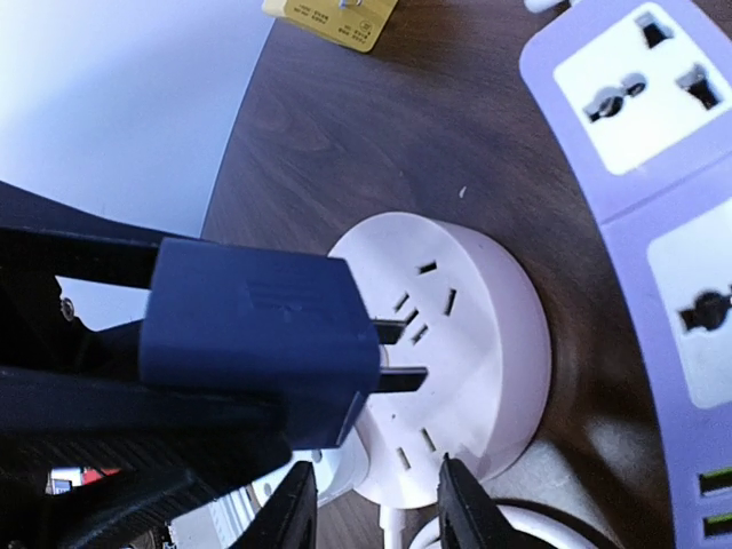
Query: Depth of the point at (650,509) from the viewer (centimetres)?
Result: Looks like 7.2 cm.
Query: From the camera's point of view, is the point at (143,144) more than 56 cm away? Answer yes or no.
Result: No
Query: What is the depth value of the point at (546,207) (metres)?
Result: 0.113 m from the camera.
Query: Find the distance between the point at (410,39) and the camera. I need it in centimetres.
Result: Depth: 17.6 cm.
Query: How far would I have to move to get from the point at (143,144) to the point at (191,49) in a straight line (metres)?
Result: Around 0.135 m.
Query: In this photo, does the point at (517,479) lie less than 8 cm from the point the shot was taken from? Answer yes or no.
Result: No
